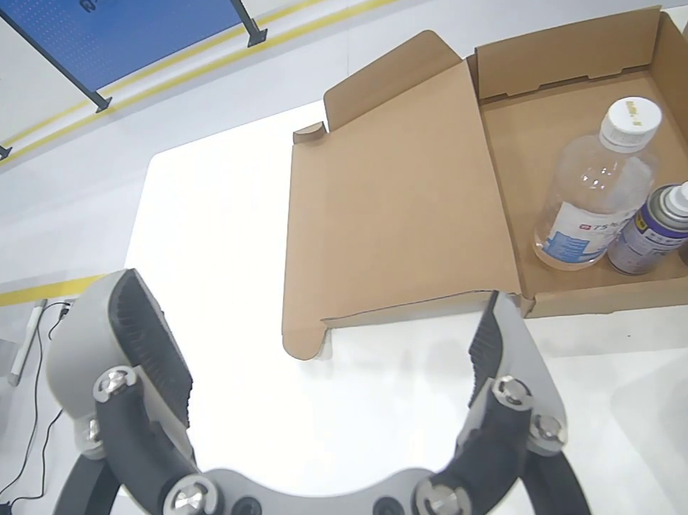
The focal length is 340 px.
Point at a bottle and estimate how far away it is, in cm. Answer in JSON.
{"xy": [603, 180], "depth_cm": 22.7}
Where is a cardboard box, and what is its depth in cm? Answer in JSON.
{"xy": [417, 203], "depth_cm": 38.2}
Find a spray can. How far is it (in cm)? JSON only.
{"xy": [672, 216], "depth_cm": 23.7}
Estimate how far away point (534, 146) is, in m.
0.40
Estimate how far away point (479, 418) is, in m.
0.08
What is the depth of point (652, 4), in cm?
126.7
